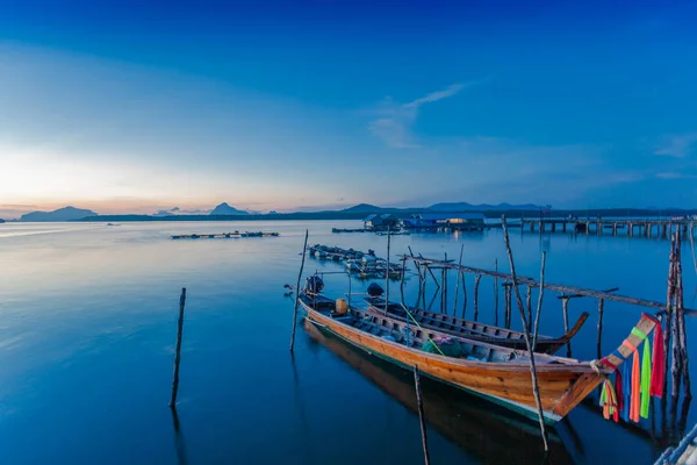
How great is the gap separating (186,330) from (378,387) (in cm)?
1128

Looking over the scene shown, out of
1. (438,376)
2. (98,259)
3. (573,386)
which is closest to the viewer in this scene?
(573,386)

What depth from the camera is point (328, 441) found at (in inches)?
386

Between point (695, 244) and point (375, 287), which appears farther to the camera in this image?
point (695, 244)

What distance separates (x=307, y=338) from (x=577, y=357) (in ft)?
35.3

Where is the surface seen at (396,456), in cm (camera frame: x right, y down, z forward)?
(114, 528, 905)

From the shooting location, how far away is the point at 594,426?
31.6 feet

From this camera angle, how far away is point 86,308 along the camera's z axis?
77.5ft

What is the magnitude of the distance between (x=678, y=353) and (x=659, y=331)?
2.84 m

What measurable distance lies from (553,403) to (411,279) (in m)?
23.1

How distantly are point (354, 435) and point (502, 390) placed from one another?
3930mm

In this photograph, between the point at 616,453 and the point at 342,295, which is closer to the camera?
the point at 616,453

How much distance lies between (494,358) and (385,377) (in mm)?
3748

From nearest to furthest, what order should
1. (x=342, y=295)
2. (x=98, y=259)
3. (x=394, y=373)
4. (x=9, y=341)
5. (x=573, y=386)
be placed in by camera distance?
1. (x=573, y=386)
2. (x=394, y=373)
3. (x=9, y=341)
4. (x=342, y=295)
5. (x=98, y=259)

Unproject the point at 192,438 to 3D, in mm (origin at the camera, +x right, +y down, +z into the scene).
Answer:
(-4023, 5309, 9875)

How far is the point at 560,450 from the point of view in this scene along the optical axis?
8773mm

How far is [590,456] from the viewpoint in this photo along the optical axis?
8633 mm

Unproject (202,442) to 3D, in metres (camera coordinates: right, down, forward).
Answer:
(-3.71, 5.33, 9.75)

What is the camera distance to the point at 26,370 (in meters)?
14.5

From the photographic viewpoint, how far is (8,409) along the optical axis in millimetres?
11594

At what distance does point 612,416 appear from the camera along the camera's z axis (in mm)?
9422

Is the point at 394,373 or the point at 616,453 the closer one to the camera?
the point at 616,453

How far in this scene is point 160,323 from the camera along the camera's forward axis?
66.7 feet
